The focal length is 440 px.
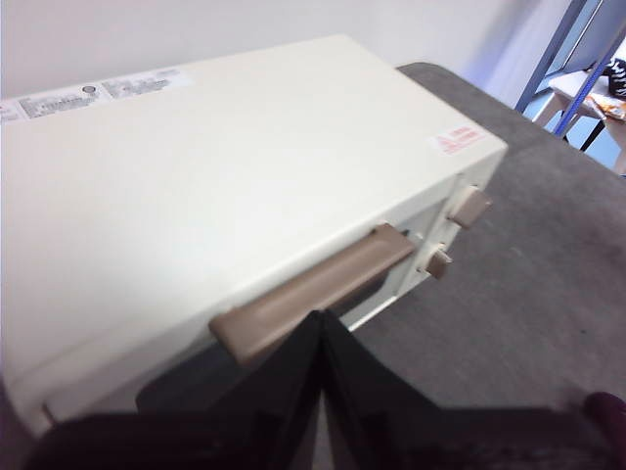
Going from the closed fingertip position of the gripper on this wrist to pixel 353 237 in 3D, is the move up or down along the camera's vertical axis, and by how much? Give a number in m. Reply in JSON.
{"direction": "up", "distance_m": 0.028}

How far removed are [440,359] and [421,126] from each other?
0.236m

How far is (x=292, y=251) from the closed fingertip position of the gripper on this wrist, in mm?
121

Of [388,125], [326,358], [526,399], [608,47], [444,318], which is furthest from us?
[608,47]

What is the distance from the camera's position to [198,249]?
23.0 cm

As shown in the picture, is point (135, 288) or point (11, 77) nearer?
point (135, 288)

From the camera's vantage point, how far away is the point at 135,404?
0.229m

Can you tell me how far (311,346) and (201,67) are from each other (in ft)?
1.014

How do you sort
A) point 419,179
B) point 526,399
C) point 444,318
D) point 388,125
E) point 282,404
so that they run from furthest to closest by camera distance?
point 444,318 → point 526,399 → point 388,125 → point 419,179 → point 282,404

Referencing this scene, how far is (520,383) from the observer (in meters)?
0.447

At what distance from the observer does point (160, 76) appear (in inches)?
13.07

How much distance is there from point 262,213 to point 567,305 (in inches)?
17.25

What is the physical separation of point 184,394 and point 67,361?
0.098 metres

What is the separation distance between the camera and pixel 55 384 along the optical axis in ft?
0.579

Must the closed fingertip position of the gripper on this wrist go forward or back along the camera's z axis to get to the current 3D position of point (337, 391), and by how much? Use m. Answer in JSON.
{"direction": "back", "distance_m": 0.030}

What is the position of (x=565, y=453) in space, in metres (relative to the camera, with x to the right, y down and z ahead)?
(0.028, 0.025, 0.051)

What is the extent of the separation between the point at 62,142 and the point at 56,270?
9.7 centimetres

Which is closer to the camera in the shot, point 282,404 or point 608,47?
point 282,404

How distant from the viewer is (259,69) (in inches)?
14.45

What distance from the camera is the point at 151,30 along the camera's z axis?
20.12 inches

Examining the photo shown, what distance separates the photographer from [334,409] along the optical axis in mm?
102

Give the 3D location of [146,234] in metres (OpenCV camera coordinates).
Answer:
(-0.090, -0.001, 0.230)

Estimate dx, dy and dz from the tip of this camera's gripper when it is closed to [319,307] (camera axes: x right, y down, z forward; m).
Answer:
(-0.002, 0.009, 0.114)

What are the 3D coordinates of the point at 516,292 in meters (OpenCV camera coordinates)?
(0.234, 0.067, 0.531)

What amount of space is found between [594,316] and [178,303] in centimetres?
50.7

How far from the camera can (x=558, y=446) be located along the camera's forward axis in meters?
0.051

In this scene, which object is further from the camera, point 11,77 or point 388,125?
point 11,77
